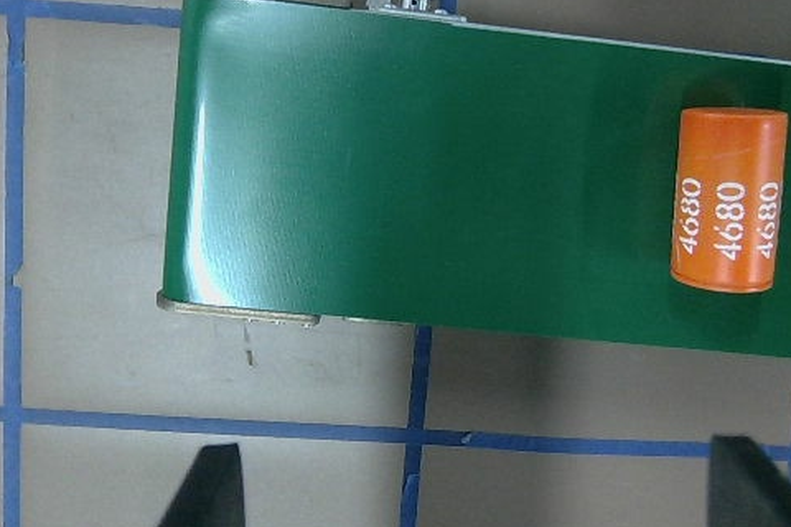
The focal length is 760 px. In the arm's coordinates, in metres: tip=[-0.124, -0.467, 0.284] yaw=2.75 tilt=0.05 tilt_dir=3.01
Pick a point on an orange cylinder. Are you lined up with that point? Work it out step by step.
Orange cylinder: pixel (732, 147)
Going straight down, the gripper lands at: (417, 256)
Error right in the picture ≈ 0.137 m
Error up in the picture ≈ 0.052 m
Picture right, in the arm's axes = (cos(yaw), sin(yaw)) = (cos(2.75), sin(2.75)) = (-0.924, 0.382)
Picture up, in the arm's axes = (-sin(yaw), cos(yaw)) = (-0.382, -0.924)
Move = error right × picture right + error up × picture up = 0.137 × (-0.924, 0.382) + 0.052 × (-0.382, -0.924) = (-0.146, 0.004) m
Target = tip + move = (-0.124, -0.467) + (-0.146, 0.004) = (-0.270, -0.463) m
Distance to move = √((-0.146)² + 0.004²) = 0.146 m
Lined up (within 0.02 m)? 0.146 ≥ 0.02, so no
